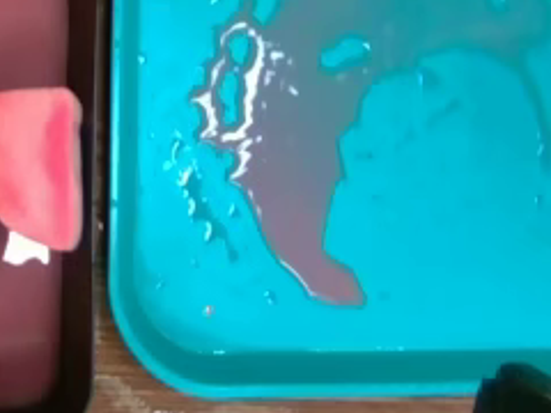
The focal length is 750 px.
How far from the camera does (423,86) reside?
1.172 feet

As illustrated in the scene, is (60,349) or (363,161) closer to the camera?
(60,349)

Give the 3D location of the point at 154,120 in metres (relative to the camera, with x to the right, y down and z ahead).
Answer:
(-0.051, -0.036, 0.310)

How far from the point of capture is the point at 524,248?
376 millimetres

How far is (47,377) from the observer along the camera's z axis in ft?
0.954

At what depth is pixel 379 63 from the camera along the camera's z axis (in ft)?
1.146

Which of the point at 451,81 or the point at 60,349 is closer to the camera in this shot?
the point at 60,349

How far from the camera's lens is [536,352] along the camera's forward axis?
37.8cm

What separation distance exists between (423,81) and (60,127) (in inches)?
7.00

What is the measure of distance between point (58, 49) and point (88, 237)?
0.079m

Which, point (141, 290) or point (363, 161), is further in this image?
point (363, 161)

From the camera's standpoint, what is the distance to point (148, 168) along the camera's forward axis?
1.014ft

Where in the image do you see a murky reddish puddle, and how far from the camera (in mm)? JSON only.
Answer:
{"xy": [345, 63], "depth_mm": 343}

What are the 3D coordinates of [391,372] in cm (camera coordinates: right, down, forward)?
(4.6, 7.0, 34.3)

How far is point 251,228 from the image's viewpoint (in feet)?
1.071

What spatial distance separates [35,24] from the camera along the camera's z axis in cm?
28.8

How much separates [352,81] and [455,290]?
0.104 meters

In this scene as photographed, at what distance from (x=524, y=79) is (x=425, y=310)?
4.68 inches
